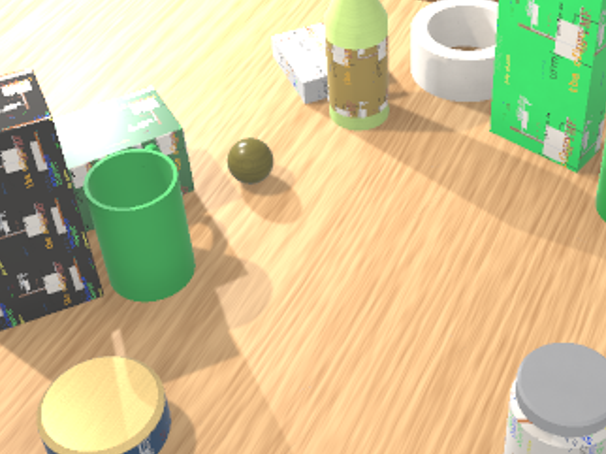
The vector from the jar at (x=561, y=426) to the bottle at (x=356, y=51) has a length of 41.0 cm.
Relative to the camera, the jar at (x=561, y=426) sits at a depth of 62.1 cm.
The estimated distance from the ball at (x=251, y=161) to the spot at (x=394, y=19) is 28.8 cm.
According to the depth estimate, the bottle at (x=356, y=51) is 91.2 cm from the camera.
